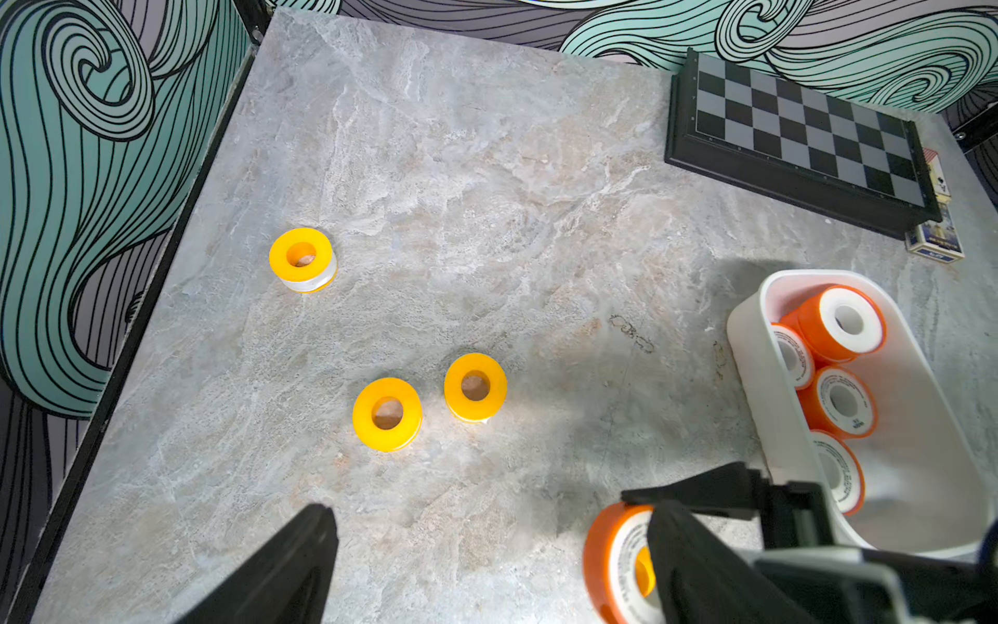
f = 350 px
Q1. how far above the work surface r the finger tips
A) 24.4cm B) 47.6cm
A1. A) 24.4cm

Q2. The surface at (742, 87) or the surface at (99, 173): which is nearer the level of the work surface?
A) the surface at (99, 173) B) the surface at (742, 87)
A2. B) the surface at (742, 87)

